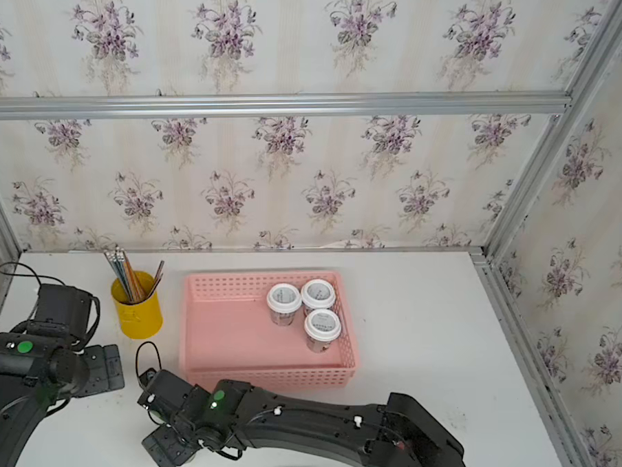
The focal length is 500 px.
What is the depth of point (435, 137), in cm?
105.4
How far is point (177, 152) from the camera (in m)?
1.07
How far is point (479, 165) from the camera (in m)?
1.10
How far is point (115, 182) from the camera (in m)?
1.12
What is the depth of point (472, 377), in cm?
100.4
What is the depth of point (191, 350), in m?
1.04
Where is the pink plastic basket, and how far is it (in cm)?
(228, 331), 109.4 cm
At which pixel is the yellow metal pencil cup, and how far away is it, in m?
(140, 319), 1.013 m
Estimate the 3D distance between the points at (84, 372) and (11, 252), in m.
0.66
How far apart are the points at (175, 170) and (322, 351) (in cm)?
50.2
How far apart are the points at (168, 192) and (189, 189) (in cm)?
4.8
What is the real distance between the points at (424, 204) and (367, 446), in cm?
83.5
